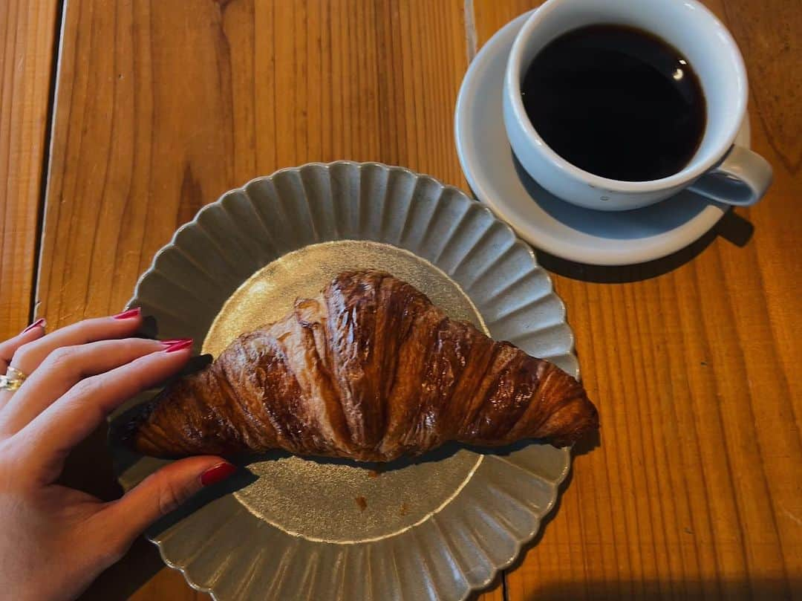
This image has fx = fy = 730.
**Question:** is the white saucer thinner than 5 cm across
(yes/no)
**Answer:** No

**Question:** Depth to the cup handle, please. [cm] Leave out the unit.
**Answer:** 29

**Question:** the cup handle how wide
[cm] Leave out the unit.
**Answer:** 3

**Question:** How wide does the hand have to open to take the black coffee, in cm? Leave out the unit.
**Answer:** 8

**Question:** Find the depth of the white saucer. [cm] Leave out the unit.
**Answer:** 33

